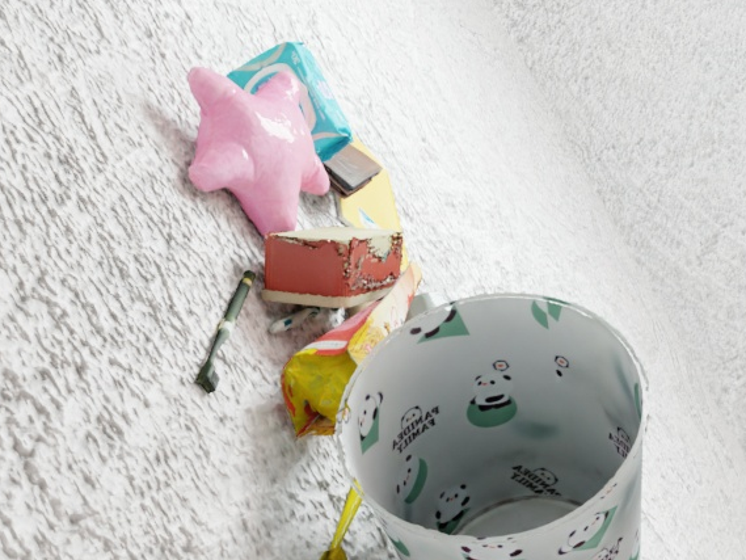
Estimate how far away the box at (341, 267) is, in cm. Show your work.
Opposite edges: (264, 267), (402, 267)
Physical size ~ 12.8 cm
Size in pixels = 402 - 264 = 138 px
Focal length ~ 1200 px
Distance from the camera = focal length * physical size / size in pixels = 1200 * 12.8 / 138 = 111.3 cm
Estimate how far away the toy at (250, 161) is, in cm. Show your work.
Opposite edges: (285, 65), (284, 231)
Physical size ~ 15.5 cm
Size in pixels = sqrt((285 - 284)**2 + (231 - 65)**2) = 166 px
Distance from the camera = focal length * physical size / size in pixels = 1200 * 15.5 / 166 = 112.0 cm
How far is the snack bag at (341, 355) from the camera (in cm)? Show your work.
Opposite edges: (409, 262), (298, 436)
Physical size ~ 18.1 cm
Size in pixels = sqrt((409 - 298)**2 + (436 - 262)**2) = 206 px
Distance from the camera = focal length * physical size / size in pixels = 1200 * 18.1 / 206 = 105.4 cm
